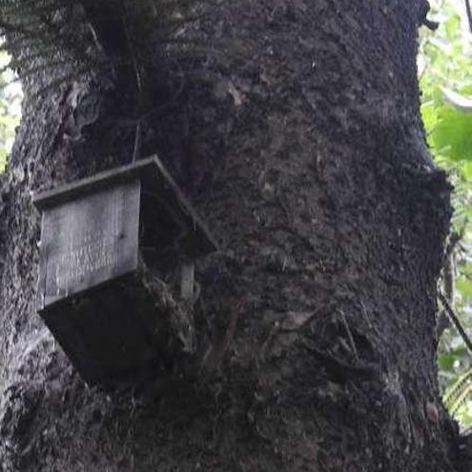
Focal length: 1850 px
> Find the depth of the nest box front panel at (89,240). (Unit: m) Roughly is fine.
That's 2.85 m.
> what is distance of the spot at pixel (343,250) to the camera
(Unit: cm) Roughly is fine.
Depth: 295 cm.
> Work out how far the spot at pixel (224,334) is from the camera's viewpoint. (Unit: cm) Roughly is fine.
283 cm or so.
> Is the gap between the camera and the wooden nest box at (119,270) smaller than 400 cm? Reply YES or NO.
YES
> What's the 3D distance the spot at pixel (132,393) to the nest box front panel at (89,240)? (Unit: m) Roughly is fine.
Roughly 0.24 m.
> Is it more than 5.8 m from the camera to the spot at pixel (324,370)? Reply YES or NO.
NO
